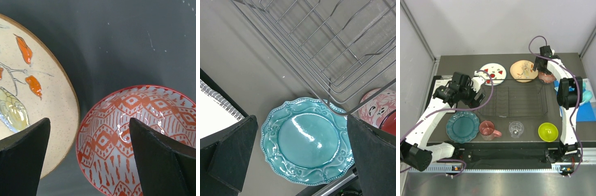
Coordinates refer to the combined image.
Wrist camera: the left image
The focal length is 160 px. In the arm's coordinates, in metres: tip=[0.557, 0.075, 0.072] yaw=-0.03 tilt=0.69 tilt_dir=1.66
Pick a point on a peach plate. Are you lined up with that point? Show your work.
Peach plate: pixel (11, 81)
Spot straight below the gripper: (89, 121)
Offset right in the image ≈ -0.093 m
Offset up in the image ≈ 0.033 m
Image right, in the arm's axes = (cos(yaw), sin(yaw)) = (cos(-0.03), sin(-0.03)) = (1.000, -0.030)
Image up, in the arm's axes = (-sin(yaw), cos(yaw)) = (0.030, 1.000)
Move = offset right × image right + offset up × image up = -0.093 × (1.000, -0.030) + 0.033 × (0.030, 1.000) = (-0.092, 0.036) m
Goal = tip + move = (0.557, 0.075) + (-0.092, 0.036) = (0.465, 0.111) m
Distance to move = √((-0.092)² + 0.036²) = 0.099 m
Lined up (within 0.02 m)? 0.099 ≥ 0.02, so no
